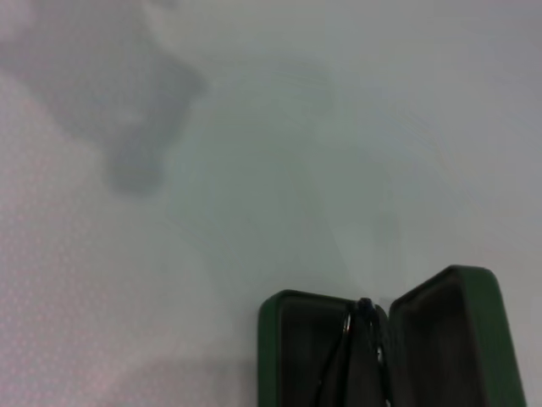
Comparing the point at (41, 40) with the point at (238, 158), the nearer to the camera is the point at (41, 40).
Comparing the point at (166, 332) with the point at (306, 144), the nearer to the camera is the point at (166, 332).
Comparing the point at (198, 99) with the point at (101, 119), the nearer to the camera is the point at (101, 119).
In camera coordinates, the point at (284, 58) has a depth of 28.0 cm.
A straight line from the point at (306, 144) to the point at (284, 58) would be 5.2 cm long.
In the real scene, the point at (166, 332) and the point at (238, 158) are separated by 8.6 cm, point to point.
